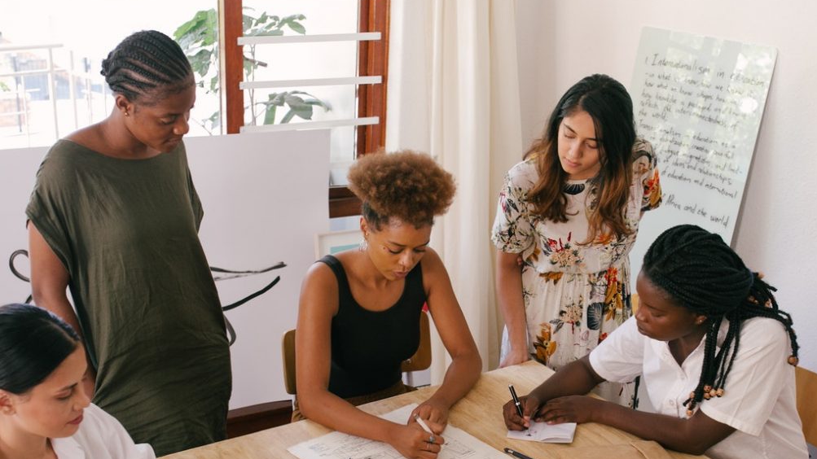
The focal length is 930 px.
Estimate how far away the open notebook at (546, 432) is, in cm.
212.5
